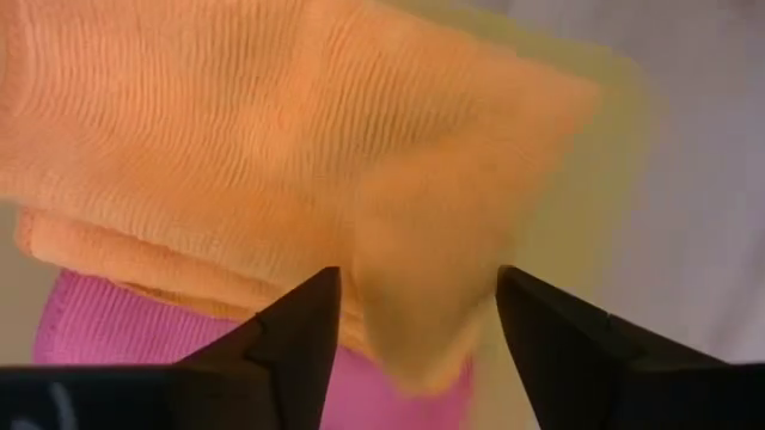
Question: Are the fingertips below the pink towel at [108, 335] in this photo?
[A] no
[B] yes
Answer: [A] no

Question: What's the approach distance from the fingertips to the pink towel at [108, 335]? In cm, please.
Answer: 1.7 cm.

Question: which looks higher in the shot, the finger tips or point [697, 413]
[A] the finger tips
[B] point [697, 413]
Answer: [A] the finger tips

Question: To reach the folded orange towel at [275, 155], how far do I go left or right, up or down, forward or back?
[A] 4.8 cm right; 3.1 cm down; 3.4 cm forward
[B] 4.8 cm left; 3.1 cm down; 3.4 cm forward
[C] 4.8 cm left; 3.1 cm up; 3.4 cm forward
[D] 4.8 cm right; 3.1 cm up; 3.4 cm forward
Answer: [C] 4.8 cm left; 3.1 cm up; 3.4 cm forward

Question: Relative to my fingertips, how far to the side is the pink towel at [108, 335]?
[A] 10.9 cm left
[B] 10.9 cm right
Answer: [A] 10.9 cm left

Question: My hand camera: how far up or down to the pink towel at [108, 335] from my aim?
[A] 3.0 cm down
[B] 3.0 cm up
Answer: [A] 3.0 cm down

